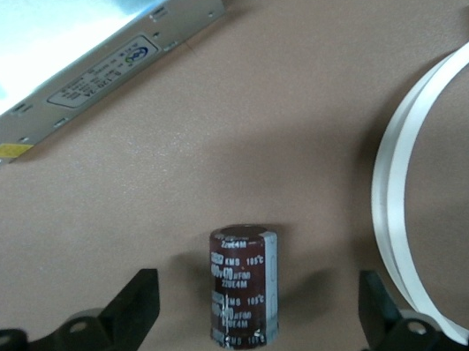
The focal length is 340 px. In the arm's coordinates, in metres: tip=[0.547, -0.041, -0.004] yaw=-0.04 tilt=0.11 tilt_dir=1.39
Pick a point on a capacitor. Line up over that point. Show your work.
Capacitor: pixel (244, 284)
Going straight down, the gripper lands at: (258, 289)
Offset right in the picture ≈ -0.004 m
Offset up in the picture ≈ 0.011 m
Picture right, in the arm's axes = (cos(yaw), sin(yaw)) = (cos(-0.04), sin(-0.04)) = (0.999, -0.040)
Picture up, in the arm's axes = (-sin(yaw), cos(yaw)) = (0.040, 0.999)
Move = offset right × picture right + offset up × picture up = -0.004 × (0.999, -0.040) + 0.011 × (0.040, 0.999) = (-0.004, 0.011) m
Goal = tip + move = (0.547, -0.041) + (-0.004, 0.011) = (0.543, -0.030) m
Distance to move = √((-0.004)² + 0.011²) = 0.012 m
Lined up before the move (within 0.02 m)? 0.012 < 0.02, so yes
